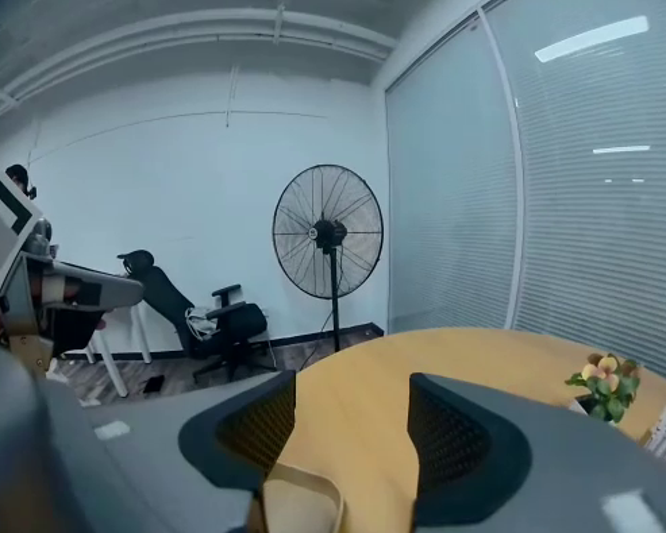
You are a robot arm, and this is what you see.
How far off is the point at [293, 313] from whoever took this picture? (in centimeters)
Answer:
Close to 172.6cm.
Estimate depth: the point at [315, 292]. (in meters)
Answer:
Somewhere near 1.239m.
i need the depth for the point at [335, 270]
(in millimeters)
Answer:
1209mm from the camera.
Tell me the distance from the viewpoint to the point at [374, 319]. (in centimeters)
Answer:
The point at [374, 319] sits about 189.5cm away.
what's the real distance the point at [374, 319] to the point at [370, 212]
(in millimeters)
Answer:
About 1193mm, straight-line.
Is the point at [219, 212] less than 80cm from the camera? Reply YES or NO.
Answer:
NO
